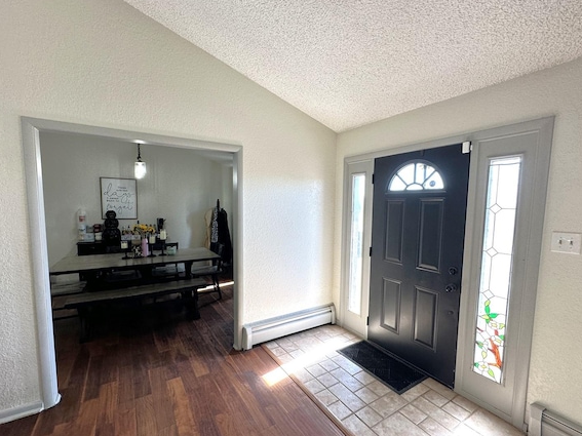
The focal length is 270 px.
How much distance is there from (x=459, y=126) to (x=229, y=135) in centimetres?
187

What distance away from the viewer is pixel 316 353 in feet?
8.73

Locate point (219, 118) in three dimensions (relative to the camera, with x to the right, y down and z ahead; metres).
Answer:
(-0.64, -0.88, 2.44)

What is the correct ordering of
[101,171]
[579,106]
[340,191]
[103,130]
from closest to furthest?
[579,106], [103,130], [340,191], [101,171]

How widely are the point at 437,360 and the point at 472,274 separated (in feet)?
2.67

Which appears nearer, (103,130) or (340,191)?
(103,130)

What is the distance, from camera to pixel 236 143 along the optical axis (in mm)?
2535

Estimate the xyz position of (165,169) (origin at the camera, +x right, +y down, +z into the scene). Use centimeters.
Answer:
(-245, -93, 527)

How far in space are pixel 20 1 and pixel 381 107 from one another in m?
2.63

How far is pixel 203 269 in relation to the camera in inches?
214

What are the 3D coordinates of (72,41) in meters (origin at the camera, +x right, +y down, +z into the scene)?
(-1.48, -1.19, 1.85)

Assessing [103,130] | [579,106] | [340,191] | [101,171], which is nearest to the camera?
[579,106]

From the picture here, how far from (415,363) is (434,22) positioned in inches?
101

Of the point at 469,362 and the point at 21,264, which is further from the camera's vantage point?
the point at 469,362

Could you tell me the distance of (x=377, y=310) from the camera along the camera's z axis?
2.78 metres

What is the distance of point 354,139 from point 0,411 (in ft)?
11.9

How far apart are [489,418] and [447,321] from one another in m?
0.66

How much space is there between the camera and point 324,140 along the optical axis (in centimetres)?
312

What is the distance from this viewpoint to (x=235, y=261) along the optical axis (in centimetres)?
266

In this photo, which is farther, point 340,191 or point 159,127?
point 340,191

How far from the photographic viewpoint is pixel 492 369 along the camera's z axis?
197 cm

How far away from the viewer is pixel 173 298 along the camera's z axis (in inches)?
159

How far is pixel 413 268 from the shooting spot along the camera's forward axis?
2442 mm
